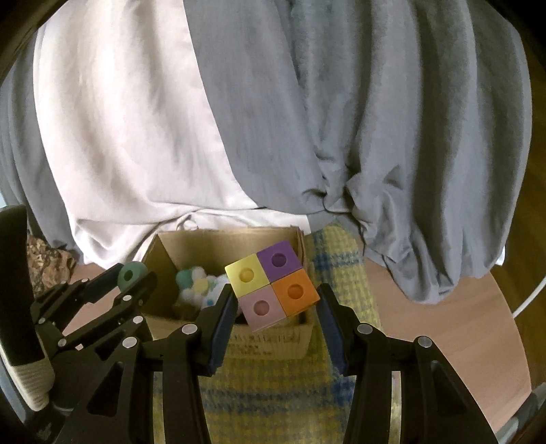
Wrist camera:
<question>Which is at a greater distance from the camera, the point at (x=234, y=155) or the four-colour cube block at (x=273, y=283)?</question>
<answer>the point at (x=234, y=155)</answer>
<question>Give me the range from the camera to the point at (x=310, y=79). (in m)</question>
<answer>roughly 0.253 metres</answer>
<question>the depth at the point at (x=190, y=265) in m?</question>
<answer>roughly 0.347 metres</answer>
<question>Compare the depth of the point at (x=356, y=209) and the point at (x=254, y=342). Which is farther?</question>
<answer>the point at (x=356, y=209)</answer>
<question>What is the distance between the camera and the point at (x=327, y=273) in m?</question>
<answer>roughly 0.416 metres</answer>
